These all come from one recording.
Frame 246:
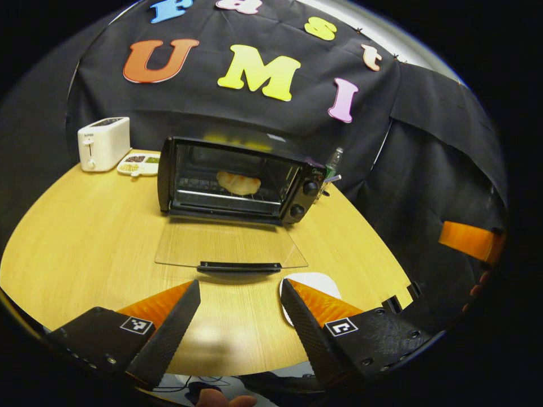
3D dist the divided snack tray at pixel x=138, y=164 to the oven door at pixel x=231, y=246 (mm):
428
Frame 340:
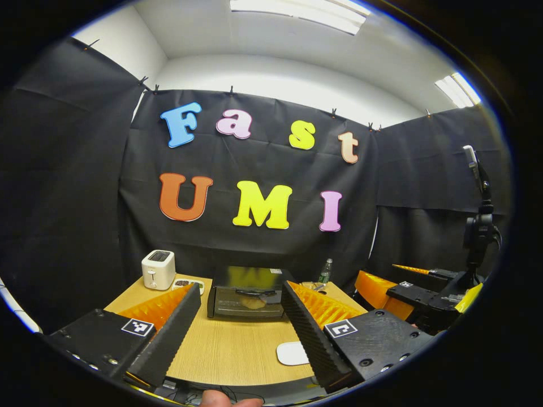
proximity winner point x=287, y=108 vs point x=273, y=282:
point x=273, y=282
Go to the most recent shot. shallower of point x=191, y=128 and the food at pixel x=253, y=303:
food at pixel x=253, y=303
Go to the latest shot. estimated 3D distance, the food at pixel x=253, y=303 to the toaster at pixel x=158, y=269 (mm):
440
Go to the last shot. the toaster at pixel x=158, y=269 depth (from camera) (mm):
620
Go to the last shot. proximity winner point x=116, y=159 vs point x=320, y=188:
point x=116, y=159
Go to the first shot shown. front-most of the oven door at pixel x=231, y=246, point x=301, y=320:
point x=301, y=320
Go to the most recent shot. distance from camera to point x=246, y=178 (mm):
1064
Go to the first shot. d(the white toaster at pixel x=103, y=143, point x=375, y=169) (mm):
1370
